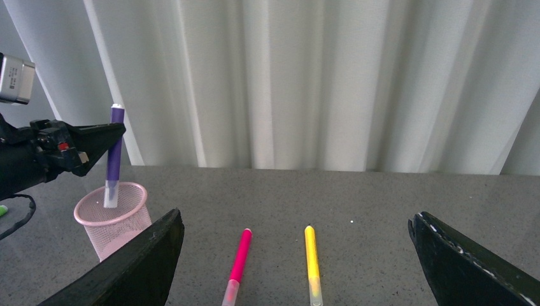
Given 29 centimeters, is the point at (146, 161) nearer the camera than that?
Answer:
No.
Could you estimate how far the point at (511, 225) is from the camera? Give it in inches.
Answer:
Estimated at 18.2 inches.
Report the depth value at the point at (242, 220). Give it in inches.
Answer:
Estimated at 19.1 inches.
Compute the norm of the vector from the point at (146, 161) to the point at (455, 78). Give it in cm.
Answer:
They're about 69.8 centimeters apart.
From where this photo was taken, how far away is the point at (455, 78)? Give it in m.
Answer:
The camera is 0.515 meters from the point at (455, 78).
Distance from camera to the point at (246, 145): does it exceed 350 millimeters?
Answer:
Yes.
